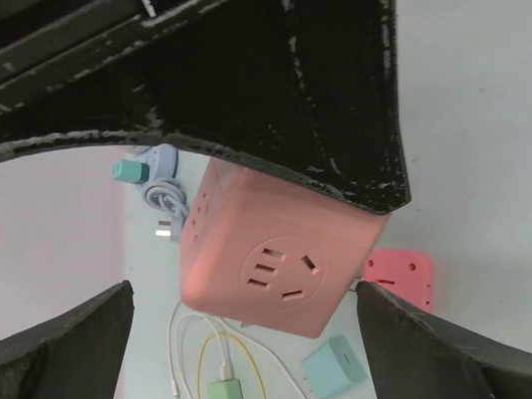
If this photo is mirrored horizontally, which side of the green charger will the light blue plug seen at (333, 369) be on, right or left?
left

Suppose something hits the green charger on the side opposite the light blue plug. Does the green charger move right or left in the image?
right

